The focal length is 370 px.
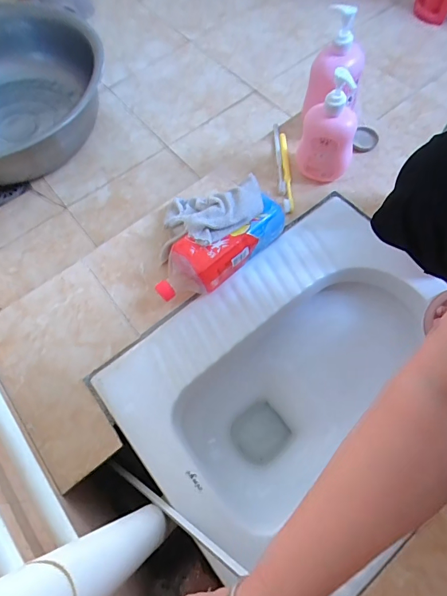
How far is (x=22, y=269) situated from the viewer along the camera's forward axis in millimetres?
855

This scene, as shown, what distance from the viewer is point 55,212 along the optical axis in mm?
942

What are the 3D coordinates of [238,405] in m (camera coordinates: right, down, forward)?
(0.026, 0.189, 0.653)

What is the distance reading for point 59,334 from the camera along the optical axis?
1.909 feet

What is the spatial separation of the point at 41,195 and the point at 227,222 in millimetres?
675

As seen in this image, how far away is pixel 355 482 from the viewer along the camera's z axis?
23.6cm

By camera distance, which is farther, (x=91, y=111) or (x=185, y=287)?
(x=91, y=111)

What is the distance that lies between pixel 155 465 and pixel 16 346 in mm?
284

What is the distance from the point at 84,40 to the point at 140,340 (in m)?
0.947

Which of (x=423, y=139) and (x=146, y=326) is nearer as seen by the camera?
(x=146, y=326)

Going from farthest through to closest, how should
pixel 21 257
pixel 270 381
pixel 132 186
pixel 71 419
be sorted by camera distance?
pixel 132 186 > pixel 21 257 > pixel 270 381 > pixel 71 419

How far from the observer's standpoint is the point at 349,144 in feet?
1.983

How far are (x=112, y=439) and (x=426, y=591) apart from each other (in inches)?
16.38

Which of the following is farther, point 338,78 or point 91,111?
point 91,111

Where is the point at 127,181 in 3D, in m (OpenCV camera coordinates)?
(-0.247, -0.298, 0.954)

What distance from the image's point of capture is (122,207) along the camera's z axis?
89.3cm

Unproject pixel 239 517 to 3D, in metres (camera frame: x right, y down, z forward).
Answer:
(0.020, 0.277, 0.468)

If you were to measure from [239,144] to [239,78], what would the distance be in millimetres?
345

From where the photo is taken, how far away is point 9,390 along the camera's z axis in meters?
0.538

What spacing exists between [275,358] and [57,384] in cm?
35.3

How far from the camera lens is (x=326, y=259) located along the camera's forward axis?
2.015 feet

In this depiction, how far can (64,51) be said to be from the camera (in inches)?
42.14

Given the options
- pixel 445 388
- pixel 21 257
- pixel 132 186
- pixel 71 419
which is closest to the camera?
pixel 445 388
